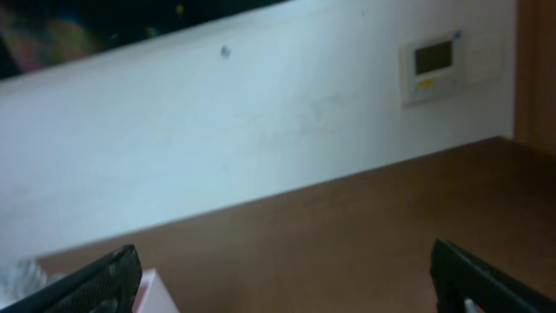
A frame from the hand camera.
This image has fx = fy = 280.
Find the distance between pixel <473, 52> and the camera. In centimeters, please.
Its depth is about 55.2 centimeters.

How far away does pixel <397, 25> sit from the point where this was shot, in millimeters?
Approximately 526 millimeters.

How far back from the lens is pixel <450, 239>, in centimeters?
41.7 centimeters, roughly.

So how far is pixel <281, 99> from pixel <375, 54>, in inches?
Roughly 8.0 inches.

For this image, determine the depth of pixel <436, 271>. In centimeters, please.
That's 9.0 centimeters.

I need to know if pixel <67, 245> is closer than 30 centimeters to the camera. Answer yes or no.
No.

